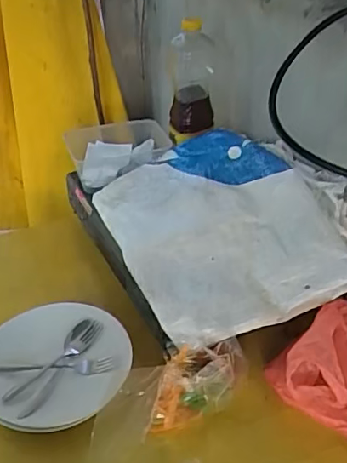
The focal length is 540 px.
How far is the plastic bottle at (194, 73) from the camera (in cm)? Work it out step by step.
Endpoints: (192, 17), (191, 137)
Physical size ≈ 19.3 cm
Apparent size = √((192 - 191)² + (137 - 17)²) = 120 px
Depth = focal length · physical size / apparent size = 540 · 19.3 / 120 = 86.8 cm
